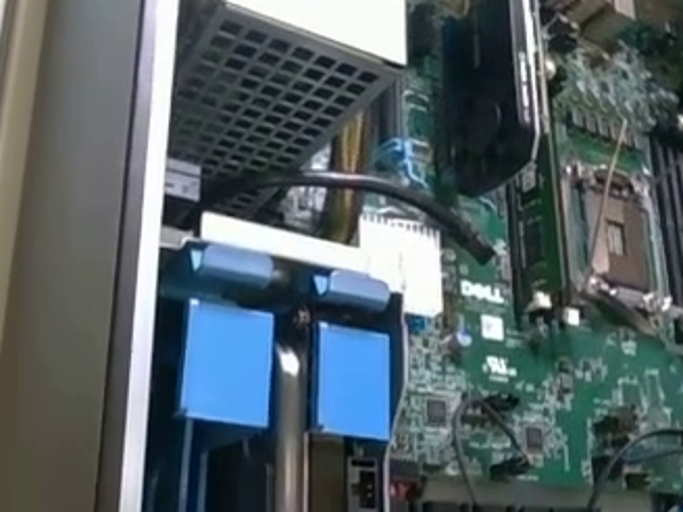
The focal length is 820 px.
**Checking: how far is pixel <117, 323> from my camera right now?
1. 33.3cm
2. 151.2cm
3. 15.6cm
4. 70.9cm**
3

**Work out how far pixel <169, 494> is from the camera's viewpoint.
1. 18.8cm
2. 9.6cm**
1

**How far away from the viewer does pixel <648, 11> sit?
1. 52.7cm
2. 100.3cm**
1

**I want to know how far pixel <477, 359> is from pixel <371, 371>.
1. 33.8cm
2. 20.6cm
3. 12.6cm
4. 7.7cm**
2

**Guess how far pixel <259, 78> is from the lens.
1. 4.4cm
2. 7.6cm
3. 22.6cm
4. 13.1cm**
3

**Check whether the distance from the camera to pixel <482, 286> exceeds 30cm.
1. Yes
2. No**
1

